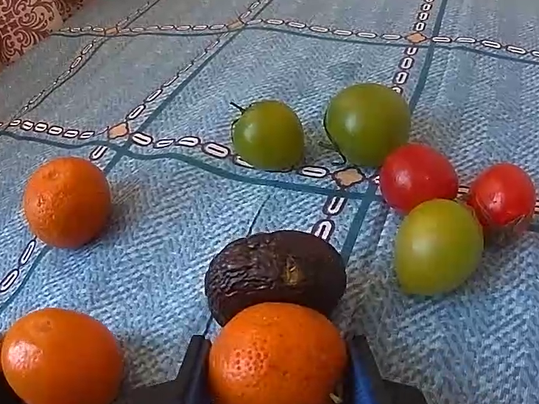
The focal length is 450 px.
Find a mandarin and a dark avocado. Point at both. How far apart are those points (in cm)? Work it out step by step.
Mandarin: pixel (277, 360), depth ≈ 10.1 cm
Dark avocado: pixel (298, 267), depth ≈ 11.9 cm
Gap in the image plane ≈ 2.1 cm
Depth gap = 11.9 − 10.1 = 1.8 cm
Straight-line distance = √(gap in the image plane² + depth gap²) = √(2.1² + 1.8²) = 2.8 cm
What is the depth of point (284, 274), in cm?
11.8
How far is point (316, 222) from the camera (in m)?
0.170
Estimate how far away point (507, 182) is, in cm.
13.6
